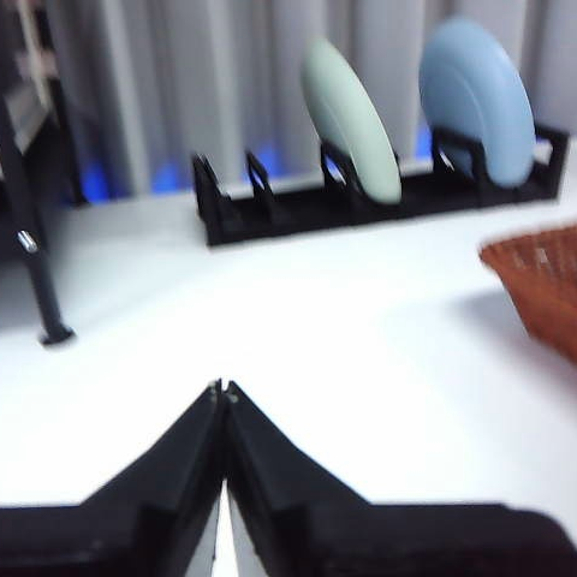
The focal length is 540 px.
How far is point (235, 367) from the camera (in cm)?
40.4
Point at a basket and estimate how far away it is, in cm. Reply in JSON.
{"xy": [548, 287], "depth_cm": 34.0}
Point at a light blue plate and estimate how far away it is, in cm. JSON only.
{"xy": [471, 89], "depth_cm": 55.5}
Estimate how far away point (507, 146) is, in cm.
55.9
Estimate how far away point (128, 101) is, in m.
0.70
